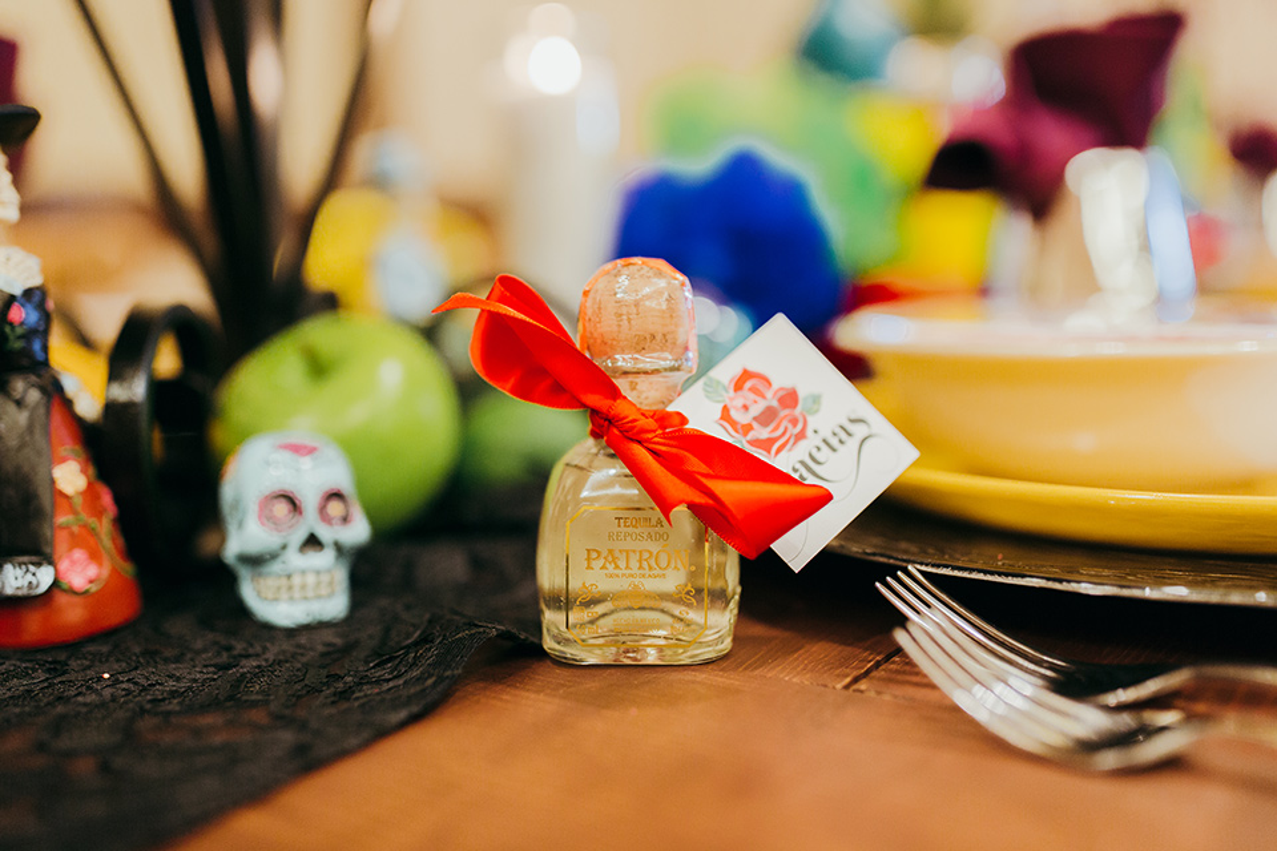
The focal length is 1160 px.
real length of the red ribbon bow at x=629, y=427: 102 millimetres
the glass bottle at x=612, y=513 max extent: 102 millimetres
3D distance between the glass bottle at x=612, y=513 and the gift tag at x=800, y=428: 57 millimetres
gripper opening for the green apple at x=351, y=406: 80 millimetres
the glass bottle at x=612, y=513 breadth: 48 millimetres
